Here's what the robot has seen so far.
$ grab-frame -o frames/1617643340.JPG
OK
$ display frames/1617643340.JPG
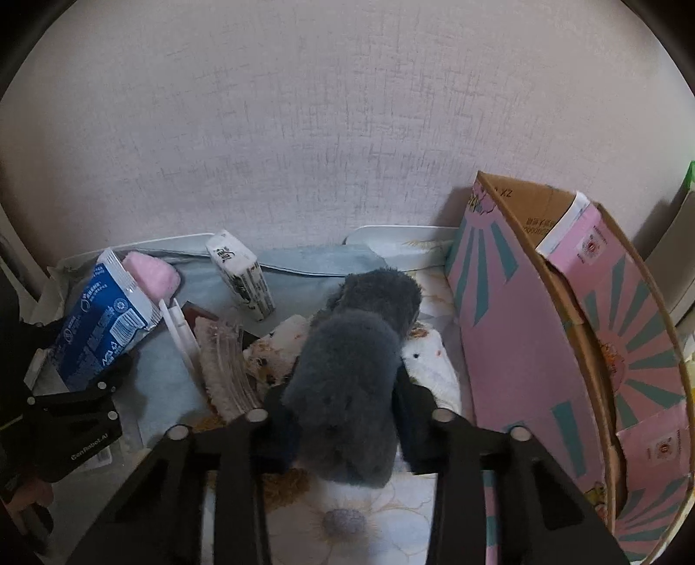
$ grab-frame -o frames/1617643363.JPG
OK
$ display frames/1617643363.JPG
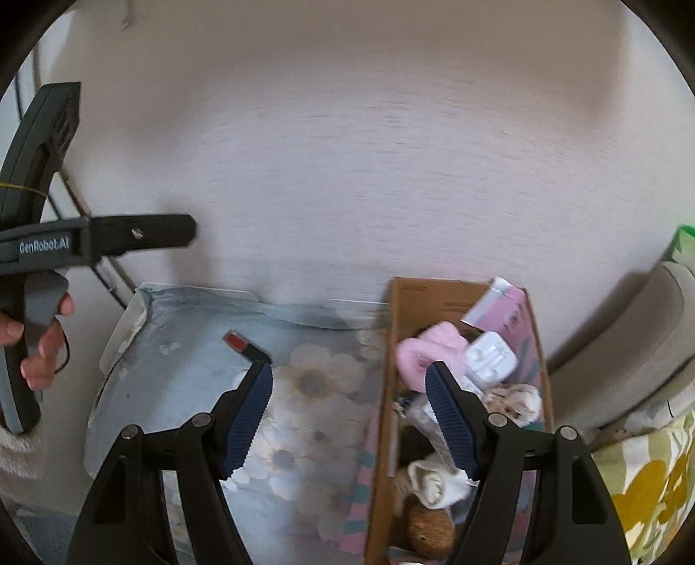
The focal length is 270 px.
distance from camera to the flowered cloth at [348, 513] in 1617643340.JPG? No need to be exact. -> Around 0.13 meters.
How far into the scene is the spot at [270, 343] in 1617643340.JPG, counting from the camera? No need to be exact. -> The camera is 0.16 meters from the spot at [270, 343] in 1617643340.JPG.
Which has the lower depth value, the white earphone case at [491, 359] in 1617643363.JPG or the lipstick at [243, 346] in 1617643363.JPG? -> Closer: the white earphone case
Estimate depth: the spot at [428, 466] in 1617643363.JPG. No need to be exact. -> It's about 0.19 meters away.
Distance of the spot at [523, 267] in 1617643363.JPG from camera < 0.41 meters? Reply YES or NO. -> YES.
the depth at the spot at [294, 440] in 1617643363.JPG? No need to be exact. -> Approximately 0.27 meters.
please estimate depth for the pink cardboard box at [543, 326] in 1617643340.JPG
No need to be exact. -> Approximately 0.10 meters.
